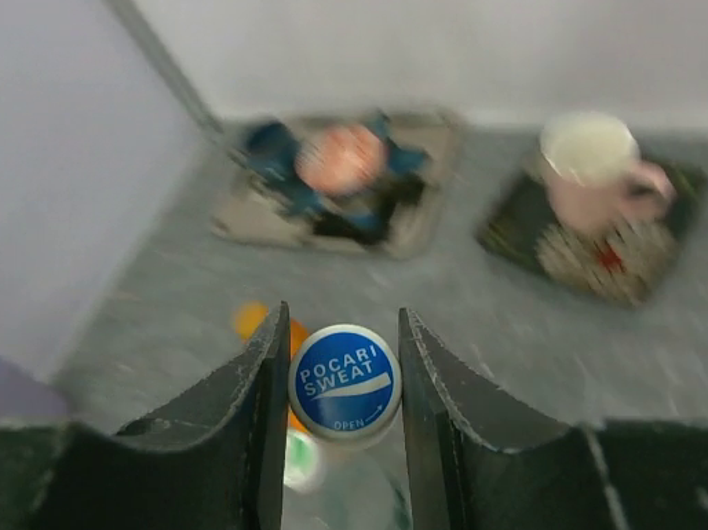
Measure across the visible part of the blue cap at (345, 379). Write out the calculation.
Real size ≈ 2.6 cm
Edges: (345, 324), (345, 442)
Size in the image = 442 - 324 = 118 px
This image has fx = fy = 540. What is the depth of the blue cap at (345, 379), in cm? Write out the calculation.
Depth = focal length × real size / size in the image = 540 × 2.6 / 118 = 11.9 cm
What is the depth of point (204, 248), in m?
0.822
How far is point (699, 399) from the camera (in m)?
0.475
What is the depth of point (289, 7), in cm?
76.6
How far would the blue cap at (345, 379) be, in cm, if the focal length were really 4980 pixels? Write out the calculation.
Depth = focal length × real size / size in the image = 4980 × 2.6 / 118 = 109.7 cm
